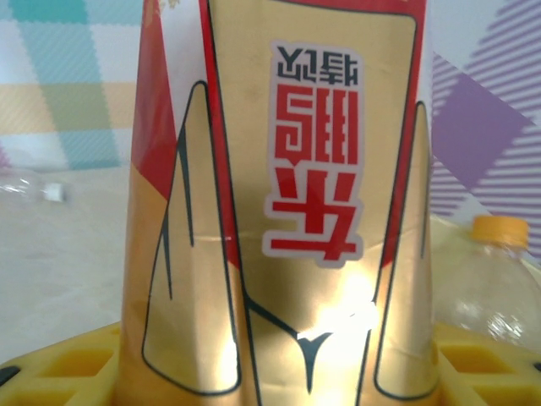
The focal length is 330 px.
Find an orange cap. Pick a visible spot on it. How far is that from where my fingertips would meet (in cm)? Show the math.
Where the fingertips would meet: pixel (271, 329), depth ≈ 9.3 cm
Orange cap: pixel (491, 228), depth ≈ 20.2 cm
Ahead = object depth − fingertip depth = 20.2 − 9.3 = 10.9 cm
Right of the fingertips ≈ 13.7 cm
Down from the fingertips ≈ -2.0 cm
Total distance = √(ahead² + right² + down²) = √(10.9² + 13.7² + (-2.0)²) = 17.6 cm
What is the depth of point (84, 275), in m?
0.479
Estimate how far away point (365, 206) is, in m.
0.061
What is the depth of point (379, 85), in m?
0.063
